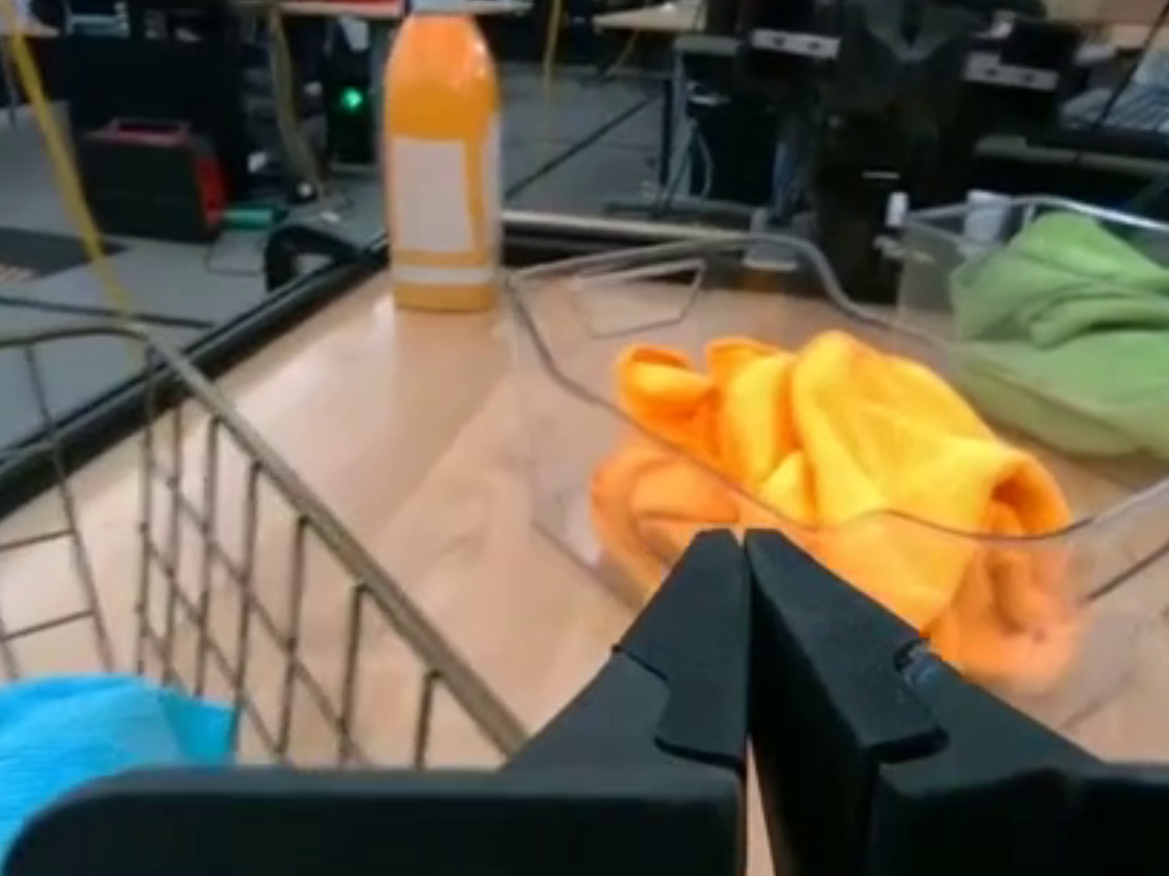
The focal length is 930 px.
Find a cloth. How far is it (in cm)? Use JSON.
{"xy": [1118, 363], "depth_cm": 48.9}
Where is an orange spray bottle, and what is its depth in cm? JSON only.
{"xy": [443, 107], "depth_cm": 60.3}
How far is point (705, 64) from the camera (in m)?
1.256
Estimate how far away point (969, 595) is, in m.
0.301
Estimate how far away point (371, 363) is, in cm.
57.6
